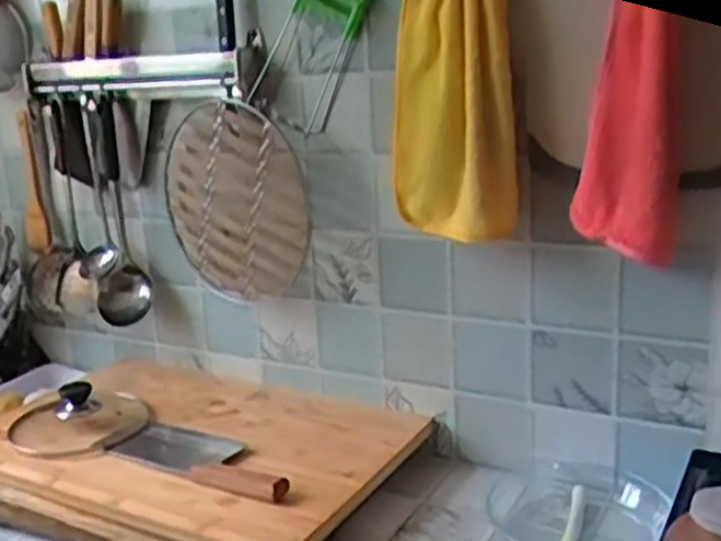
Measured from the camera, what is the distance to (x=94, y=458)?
3.439 feet

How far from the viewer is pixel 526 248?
102.0cm

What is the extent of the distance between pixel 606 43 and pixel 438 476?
23.25 inches

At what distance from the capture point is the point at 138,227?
1.308 meters

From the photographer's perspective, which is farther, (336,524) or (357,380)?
(357,380)

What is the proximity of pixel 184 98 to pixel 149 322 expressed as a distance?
37.1 cm

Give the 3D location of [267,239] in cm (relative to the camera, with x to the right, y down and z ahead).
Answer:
(-12.5, -4.2, 114.6)

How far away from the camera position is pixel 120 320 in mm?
1321

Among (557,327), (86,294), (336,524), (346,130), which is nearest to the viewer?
(336,524)

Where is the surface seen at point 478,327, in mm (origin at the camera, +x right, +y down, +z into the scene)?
(149, 73, 1091)

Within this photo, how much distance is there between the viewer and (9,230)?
1390 millimetres

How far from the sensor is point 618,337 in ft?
3.350

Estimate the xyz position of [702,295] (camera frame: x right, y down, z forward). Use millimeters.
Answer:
(383, 28, 976)

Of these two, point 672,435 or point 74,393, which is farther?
point 74,393

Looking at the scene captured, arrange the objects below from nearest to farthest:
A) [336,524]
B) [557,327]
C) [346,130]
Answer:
[336,524], [557,327], [346,130]

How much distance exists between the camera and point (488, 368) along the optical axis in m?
1.102

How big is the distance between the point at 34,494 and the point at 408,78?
2.129ft

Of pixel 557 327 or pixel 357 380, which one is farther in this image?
pixel 357 380

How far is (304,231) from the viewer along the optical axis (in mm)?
1100

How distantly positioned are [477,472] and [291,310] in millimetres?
330

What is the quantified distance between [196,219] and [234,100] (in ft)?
0.667

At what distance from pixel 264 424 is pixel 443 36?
1.787 feet

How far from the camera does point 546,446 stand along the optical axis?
3.568 feet
